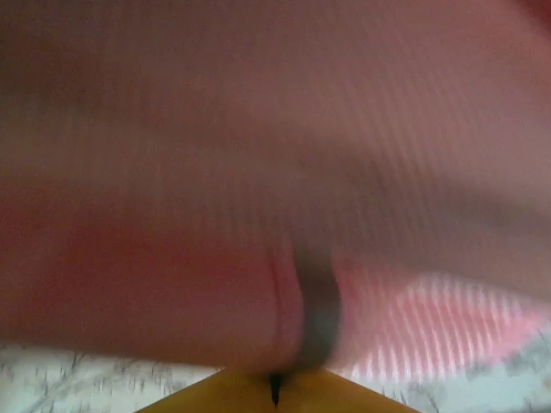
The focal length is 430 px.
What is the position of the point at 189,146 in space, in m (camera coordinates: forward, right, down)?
(0.120, -0.024, -0.017)

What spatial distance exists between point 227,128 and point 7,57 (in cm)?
5.6

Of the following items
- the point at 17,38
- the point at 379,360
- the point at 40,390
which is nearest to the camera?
the point at 17,38

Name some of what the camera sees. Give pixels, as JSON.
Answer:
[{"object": "grey band", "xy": [318, 315]}]

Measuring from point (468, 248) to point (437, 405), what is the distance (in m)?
0.080

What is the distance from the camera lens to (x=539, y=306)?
19.3 cm

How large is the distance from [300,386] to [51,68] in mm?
94

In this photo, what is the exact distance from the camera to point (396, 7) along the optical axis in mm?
135

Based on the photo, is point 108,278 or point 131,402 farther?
point 131,402

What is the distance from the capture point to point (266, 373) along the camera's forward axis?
0.080 meters

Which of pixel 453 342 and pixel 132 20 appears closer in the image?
pixel 132 20

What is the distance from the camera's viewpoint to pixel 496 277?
17.5 centimetres

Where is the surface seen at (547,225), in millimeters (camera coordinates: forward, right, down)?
(179, 112, 8)

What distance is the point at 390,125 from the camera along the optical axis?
145 mm

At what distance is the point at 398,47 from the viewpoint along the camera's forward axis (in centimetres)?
13.9

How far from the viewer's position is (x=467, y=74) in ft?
0.496

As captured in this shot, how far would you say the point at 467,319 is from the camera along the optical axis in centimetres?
18.2

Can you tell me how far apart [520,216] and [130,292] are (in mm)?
150
